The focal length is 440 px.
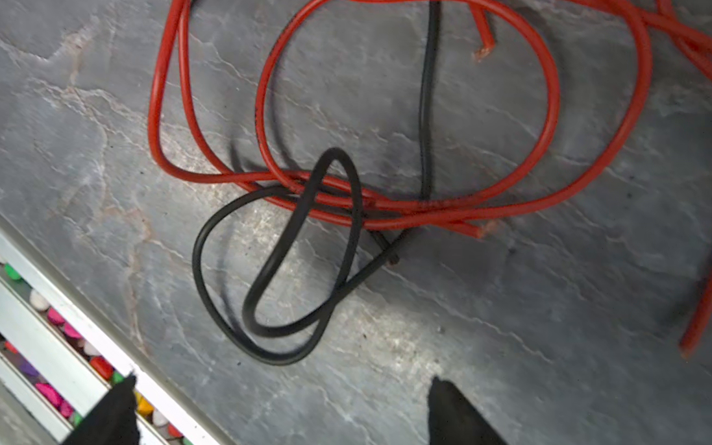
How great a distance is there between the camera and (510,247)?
154 mm

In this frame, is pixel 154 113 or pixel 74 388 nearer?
pixel 154 113

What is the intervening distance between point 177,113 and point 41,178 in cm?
7.2

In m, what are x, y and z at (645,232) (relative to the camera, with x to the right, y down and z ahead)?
(0.085, 0.001, 0.149)

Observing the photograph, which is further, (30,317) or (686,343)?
(30,317)

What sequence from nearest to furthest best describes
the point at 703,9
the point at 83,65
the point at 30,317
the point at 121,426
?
the point at 121,426 → the point at 703,9 → the point at 83,65 → the point at 30,317

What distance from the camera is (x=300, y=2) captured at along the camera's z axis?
0.472 feet

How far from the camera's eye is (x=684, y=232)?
148mm

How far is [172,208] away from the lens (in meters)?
0.165

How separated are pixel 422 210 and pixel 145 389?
0.138 m

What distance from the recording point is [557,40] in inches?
5.49

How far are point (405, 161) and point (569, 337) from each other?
7.2 cm

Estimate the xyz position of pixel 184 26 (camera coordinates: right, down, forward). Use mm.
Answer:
(-62, -67, 143)

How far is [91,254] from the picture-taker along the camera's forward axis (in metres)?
0.173

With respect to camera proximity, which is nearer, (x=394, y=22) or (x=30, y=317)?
(x=394, y=22)

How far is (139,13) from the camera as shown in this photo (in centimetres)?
15.0

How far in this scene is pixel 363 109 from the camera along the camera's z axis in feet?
0.490

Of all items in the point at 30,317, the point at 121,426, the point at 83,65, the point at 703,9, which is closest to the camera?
the point at 121,426

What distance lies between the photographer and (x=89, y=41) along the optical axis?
0.154m

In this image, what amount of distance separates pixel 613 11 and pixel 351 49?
7.5 centimetres

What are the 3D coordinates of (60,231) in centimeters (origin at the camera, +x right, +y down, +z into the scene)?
(-12.8, 0.4, 17.3)

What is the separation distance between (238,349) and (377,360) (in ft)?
0.174

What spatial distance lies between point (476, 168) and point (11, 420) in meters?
0.229
